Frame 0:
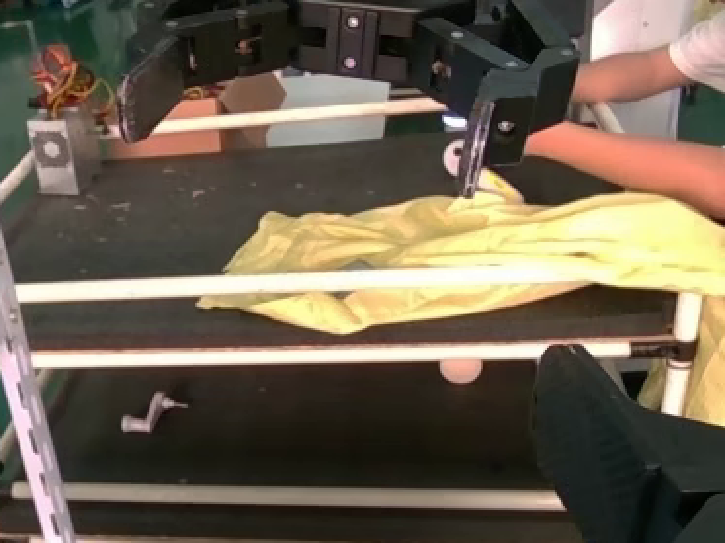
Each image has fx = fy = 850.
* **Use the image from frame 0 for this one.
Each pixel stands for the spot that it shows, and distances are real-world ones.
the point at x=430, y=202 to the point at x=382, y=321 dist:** 0.31 m
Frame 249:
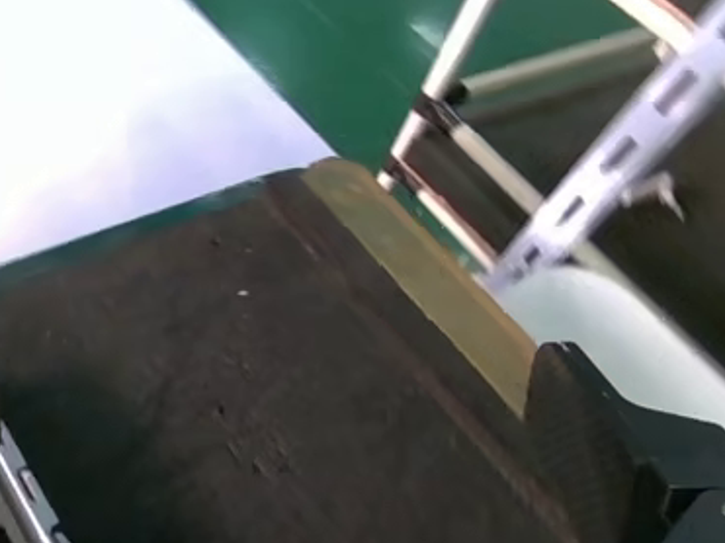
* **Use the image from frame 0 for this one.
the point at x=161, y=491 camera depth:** 1.35 m
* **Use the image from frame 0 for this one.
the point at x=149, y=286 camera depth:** 1.14 m
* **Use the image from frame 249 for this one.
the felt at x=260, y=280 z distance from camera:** 0.42 m
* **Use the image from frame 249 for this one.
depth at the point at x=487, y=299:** 0.45 m
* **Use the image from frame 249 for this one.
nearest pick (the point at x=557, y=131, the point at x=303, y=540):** the point at x=303, y=540
